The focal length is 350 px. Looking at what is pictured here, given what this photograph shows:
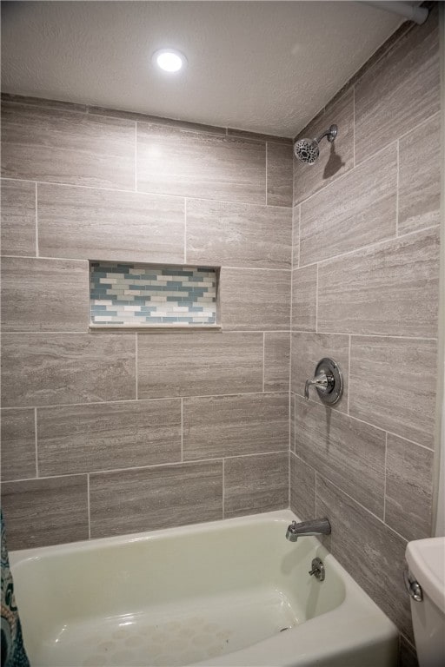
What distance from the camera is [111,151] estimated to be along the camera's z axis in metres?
1.55

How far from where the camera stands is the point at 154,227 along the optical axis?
1.61 m

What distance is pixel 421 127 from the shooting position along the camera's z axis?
1.04m

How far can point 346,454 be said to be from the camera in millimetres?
1383

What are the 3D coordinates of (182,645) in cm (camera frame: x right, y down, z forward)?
(-17, 129, 143)

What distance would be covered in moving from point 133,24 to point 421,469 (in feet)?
5.40

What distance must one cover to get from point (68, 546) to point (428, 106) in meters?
2.14

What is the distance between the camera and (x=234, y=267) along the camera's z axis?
1722 millimetres

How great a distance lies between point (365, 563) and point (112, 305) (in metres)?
1.49

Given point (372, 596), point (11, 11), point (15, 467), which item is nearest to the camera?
point (11, 11)

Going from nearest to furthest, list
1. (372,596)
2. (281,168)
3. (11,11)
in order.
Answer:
(11,11) < (372,596) < (281,168)

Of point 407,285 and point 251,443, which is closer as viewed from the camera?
point 407,285

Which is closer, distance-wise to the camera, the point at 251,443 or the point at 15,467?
the point at 15,467

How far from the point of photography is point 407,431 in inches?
42.7

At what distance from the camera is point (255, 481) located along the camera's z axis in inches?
71.1

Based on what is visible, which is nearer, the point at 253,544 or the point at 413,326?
the point at 413,326

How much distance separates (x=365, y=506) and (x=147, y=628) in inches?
43.3

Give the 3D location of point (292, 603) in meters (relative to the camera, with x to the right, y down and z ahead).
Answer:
(0.32, 1.25, 1.61)

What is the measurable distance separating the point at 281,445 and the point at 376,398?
762 millimetres

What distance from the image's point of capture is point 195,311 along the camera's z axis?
1755mm

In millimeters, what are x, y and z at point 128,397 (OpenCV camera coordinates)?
(-441, 299, 1621)

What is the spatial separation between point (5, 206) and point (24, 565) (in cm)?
151

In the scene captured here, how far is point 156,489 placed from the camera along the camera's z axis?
167 centimetres
